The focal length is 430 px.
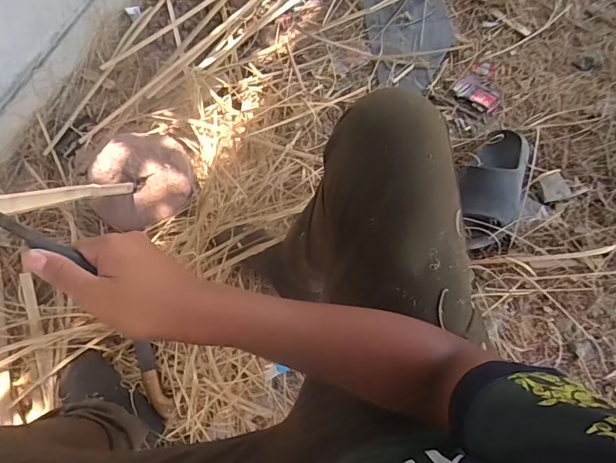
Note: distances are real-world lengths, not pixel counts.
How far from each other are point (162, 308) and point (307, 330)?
116 mm

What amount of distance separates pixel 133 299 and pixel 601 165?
0.904m

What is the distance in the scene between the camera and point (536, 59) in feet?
3.212

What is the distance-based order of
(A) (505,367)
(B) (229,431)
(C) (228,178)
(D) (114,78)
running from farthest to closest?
(D) (114,78) → (C) (228,178) → (B) (229,431) → (A) (505,367)

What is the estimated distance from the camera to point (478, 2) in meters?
1.046

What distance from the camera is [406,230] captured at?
42.8 centimetres

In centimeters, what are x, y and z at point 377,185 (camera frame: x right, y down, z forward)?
(6.9, -4.6, 43.9)

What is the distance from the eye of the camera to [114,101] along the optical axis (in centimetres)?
101.8

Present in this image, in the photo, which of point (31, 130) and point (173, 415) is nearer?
point (173, 415)

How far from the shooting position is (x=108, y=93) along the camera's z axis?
1016 mm

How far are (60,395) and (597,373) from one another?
94.3cm

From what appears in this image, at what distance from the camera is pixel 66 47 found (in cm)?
98.7

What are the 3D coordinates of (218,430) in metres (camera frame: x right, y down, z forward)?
(-0.158, 0.349, 0.743)

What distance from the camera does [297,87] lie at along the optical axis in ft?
3.270

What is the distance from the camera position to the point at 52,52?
37.72 inches

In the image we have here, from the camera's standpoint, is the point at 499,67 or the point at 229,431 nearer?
the point at 229,431

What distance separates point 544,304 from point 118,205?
823mm

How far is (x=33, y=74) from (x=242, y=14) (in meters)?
0.511

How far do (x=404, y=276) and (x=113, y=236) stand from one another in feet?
0.883

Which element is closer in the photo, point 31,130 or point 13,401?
point 13,401

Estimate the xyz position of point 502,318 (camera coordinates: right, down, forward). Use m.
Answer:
(0.340, 0.152, 0.774)

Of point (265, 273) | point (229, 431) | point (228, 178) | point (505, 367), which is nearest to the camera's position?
point (505, 367)

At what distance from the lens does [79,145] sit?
962 mm
